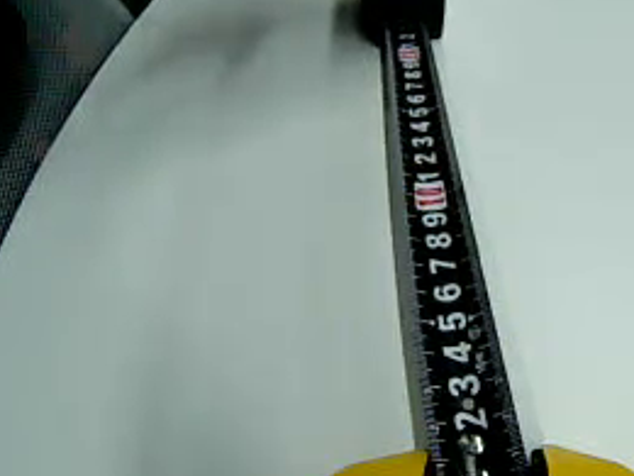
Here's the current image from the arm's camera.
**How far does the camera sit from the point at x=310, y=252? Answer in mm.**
190 mm.

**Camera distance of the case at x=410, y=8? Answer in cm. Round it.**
25 cm.

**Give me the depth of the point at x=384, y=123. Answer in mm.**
226 mm.

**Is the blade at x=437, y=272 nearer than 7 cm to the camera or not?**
No.

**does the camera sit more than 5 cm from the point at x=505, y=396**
Yes.

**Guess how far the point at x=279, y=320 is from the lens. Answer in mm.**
175 mm.

